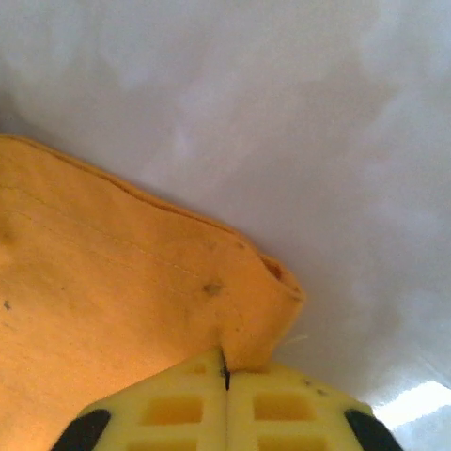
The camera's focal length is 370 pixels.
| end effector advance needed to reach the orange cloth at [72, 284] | 2 cm |
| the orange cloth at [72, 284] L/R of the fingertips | left |
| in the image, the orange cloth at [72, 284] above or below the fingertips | above |
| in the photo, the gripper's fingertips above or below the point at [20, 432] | above |
